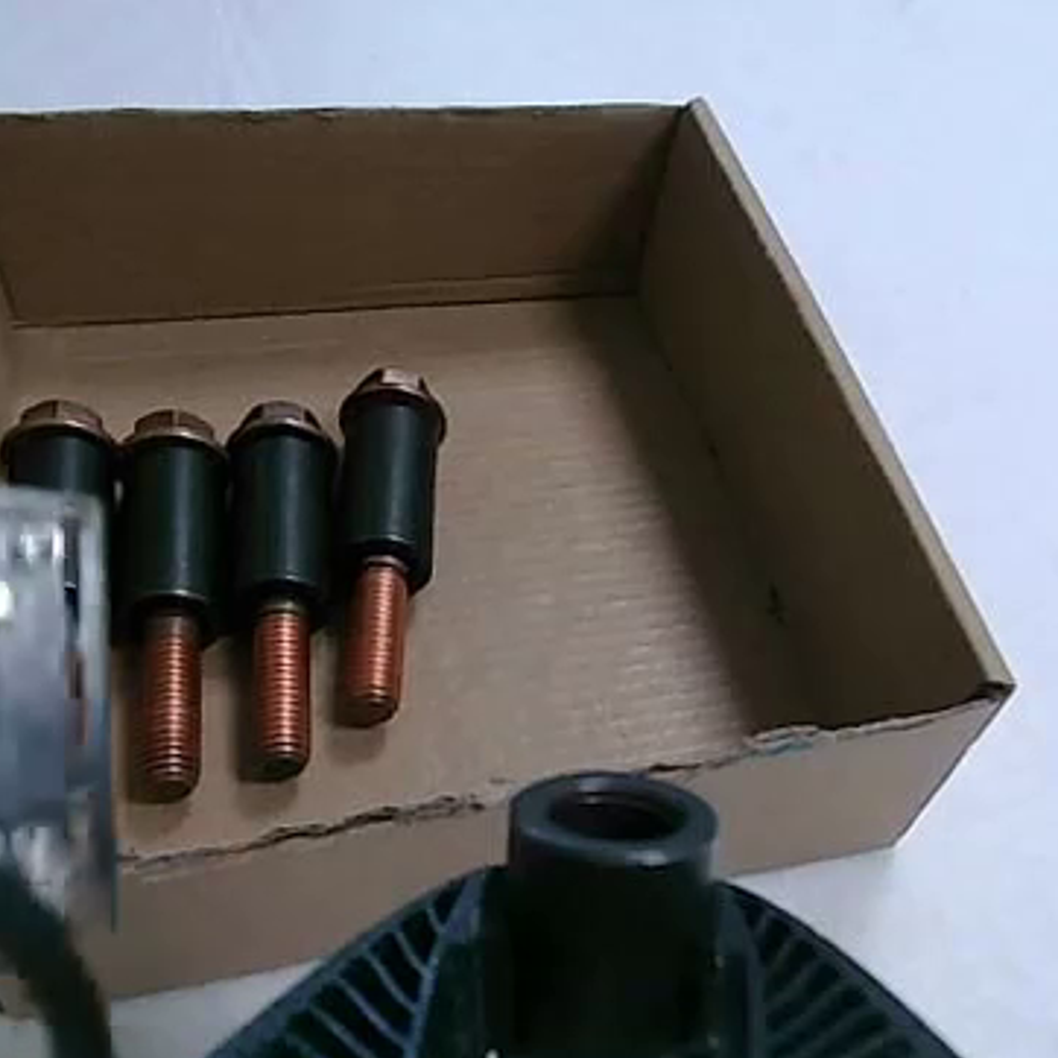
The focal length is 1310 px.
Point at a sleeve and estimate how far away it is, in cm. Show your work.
Position in the image: (606, 1006)
Edges: (486, 987), (746, 987)
Size in pixels = 746 - 486 = 260 px
Real size ≈ 2.5 cm
Depth = focal length * real size / size in pixels = 1310 * 2.5 / 260 = 12.6 cm
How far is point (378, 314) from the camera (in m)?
0.29
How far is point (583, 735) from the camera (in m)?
0.24
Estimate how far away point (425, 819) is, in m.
0.18
